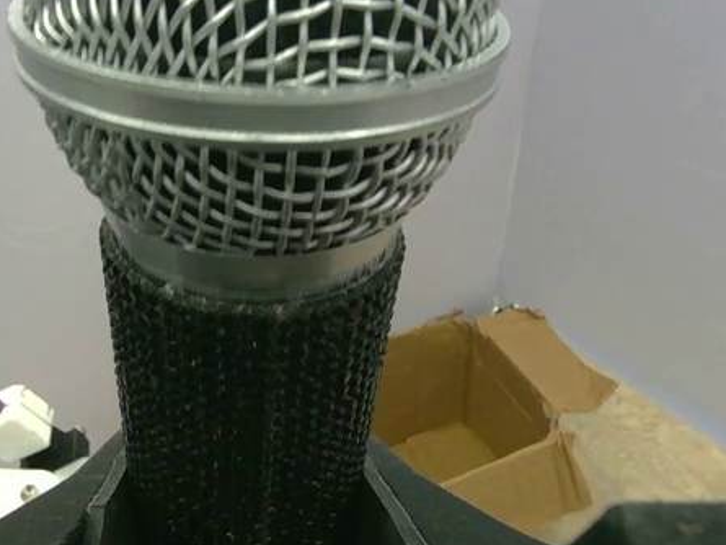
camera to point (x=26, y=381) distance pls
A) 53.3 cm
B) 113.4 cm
A
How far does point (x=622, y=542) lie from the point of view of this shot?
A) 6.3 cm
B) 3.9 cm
B
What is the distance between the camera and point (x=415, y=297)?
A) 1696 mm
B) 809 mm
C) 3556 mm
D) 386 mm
B
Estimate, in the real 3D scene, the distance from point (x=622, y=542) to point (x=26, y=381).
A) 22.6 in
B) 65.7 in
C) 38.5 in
A
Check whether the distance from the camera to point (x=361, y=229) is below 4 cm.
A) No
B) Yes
A
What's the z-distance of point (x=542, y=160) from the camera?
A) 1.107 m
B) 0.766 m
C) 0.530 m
B
